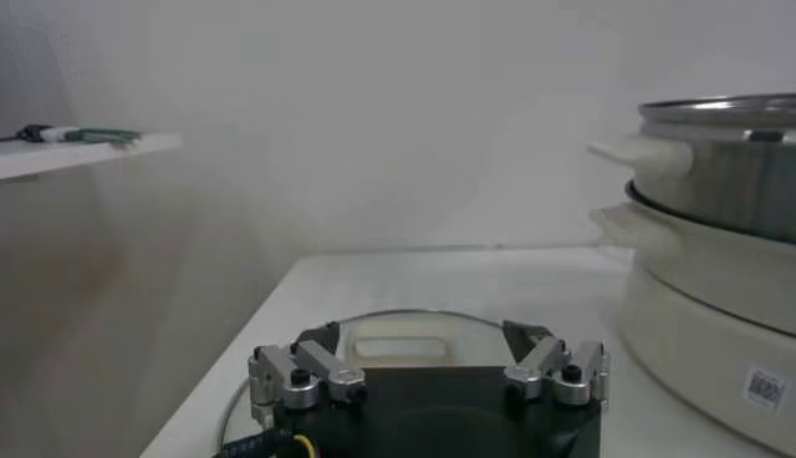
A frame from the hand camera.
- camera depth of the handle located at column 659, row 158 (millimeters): 276
